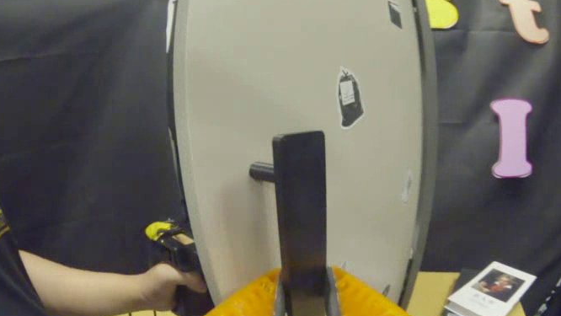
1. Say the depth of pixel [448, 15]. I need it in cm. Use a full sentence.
The distance between the camera and pixel [448, 15] comes out to 69.7 centimeters.
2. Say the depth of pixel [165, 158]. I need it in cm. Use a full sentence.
The distance between the camera and pixel [165, 158] comes out to 91.1 centimeters.
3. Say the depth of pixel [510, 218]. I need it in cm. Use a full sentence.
The distance between the camera and pixel [510, 218] comes out to 67.0 centimeters.
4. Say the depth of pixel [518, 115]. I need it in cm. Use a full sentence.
The distance between the camera and pixel [518, 115] comes out to 64.2 centimeters.
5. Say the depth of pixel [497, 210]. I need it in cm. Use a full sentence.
The distance between the camera and pixel [497, 210] comes out to 68.9 centimeters.
